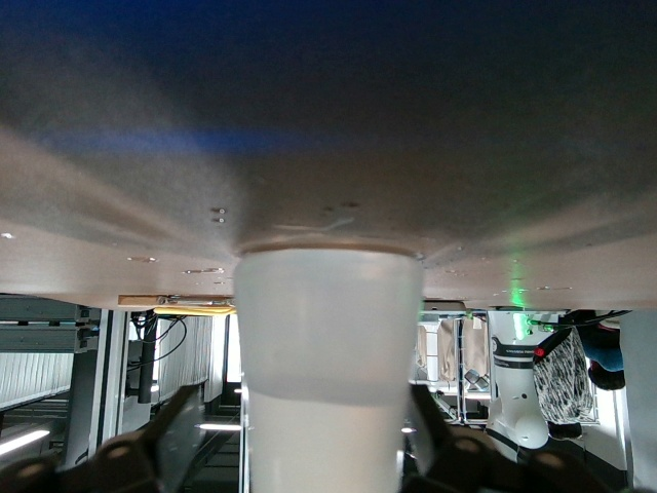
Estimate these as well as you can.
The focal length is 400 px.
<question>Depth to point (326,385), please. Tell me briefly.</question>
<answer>Somewhere near 0.115 m.</answer>
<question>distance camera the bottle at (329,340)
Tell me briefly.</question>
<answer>Estimated at 0.115 m.</answer>
